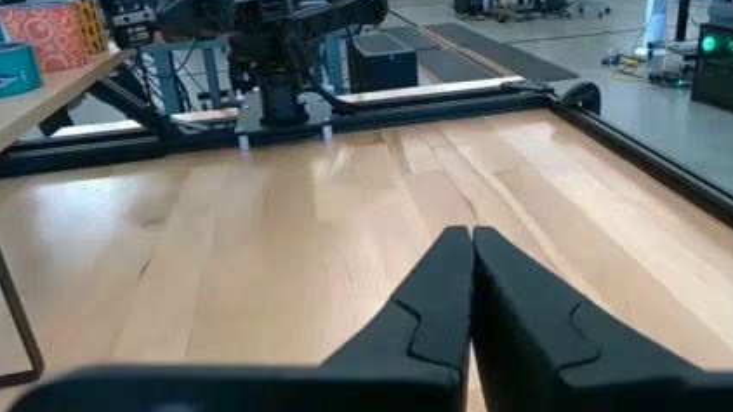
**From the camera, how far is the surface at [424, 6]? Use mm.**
5969

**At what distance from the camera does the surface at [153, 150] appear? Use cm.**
73.5

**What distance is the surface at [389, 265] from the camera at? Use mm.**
452

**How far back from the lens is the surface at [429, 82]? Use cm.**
416.8

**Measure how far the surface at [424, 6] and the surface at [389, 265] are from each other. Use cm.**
598.3

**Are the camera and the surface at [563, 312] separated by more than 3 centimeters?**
Yes

